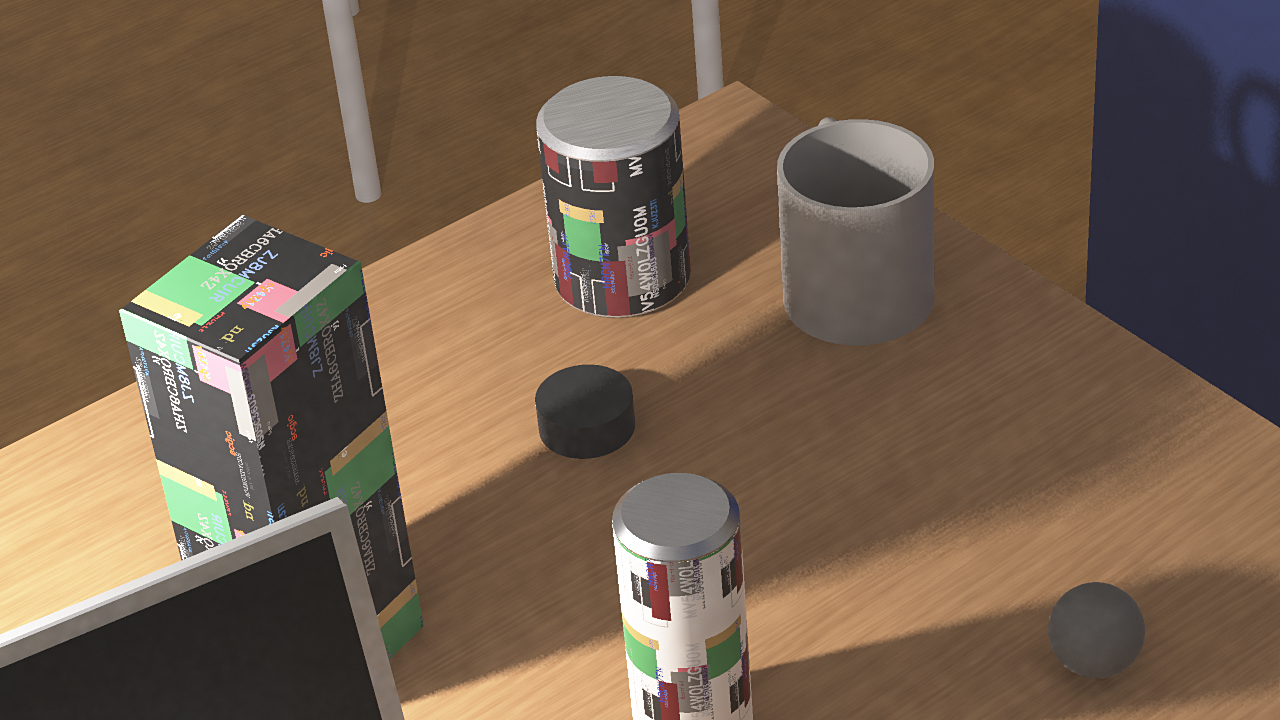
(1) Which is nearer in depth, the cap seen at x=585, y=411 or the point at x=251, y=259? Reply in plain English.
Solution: Of the cap seen at x=585, y=411 and the point at x=251, y=259, the camera is closer to the point at x=251, y=259.
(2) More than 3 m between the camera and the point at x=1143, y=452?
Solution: Nope
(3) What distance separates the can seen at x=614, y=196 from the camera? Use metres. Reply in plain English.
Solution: The can seen at x=614, y=196 sits 1.37 m from the camera.
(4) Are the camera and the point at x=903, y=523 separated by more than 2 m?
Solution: Nope
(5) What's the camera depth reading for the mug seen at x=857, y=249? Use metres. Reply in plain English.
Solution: The mug seen at x=857, y=249 appears at a camera distance of 1.36 m.
